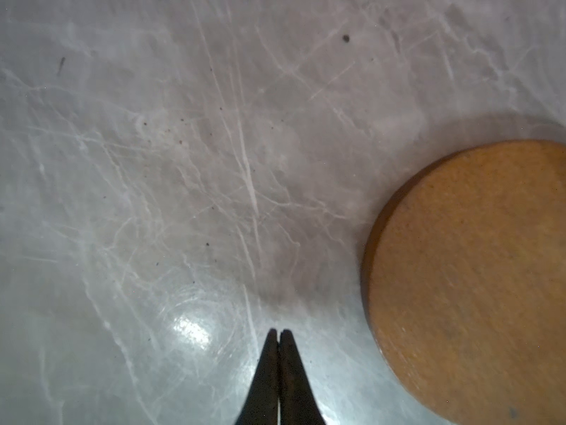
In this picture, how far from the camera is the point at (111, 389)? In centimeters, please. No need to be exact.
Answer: Approx. 12 centimeters.
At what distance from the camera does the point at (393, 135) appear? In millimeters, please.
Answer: Approx. 101 millimeters.
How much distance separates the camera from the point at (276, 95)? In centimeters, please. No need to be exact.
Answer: Approx. 10 centimeters.
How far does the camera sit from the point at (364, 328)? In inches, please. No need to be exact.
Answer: Approx. 4 inches.
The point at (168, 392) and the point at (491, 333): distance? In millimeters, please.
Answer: Approx. 147 millimeters.
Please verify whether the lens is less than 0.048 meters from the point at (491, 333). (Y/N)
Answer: N.
